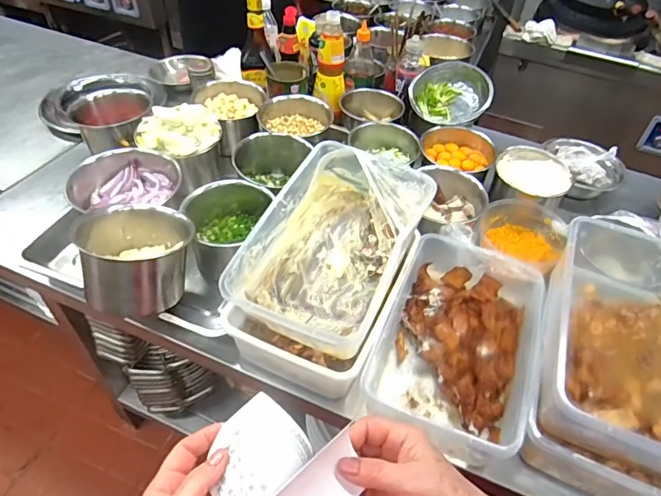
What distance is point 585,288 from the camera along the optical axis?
681mm

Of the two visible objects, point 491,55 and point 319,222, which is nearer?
point 319,222

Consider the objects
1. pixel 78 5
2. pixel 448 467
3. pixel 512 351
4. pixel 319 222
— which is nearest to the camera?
pixel 448 467

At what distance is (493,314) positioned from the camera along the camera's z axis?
2.365 feet

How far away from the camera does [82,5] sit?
219.7 cm

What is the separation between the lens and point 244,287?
671 mm

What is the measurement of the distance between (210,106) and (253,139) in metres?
0.264

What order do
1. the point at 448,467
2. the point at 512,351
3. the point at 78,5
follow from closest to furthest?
the point at 448,467 < the point at 512,351 < the point at 78,5

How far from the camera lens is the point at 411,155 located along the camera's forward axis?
99.5 centimetres

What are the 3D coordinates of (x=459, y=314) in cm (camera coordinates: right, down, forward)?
(20.4, 10.3, 73.1)

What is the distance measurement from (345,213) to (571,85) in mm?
1382

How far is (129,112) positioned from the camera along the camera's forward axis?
1.004 metres

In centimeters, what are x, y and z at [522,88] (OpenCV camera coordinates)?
(76.1, -63.1, 176.7)

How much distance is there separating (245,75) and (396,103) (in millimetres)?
373

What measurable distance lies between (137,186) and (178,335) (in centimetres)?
30.4

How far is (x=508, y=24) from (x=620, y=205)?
971mm

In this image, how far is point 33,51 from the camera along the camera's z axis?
4.407ft

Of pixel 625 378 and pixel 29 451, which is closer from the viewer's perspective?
pixel 625 378

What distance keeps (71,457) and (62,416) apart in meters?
0.131

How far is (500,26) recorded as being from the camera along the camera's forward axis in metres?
1.677

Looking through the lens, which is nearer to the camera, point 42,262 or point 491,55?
point 42,262

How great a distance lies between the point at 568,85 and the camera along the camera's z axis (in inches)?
66.67

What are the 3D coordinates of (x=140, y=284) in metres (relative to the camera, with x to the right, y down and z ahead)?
(-0.266, 0.049, 0.689)
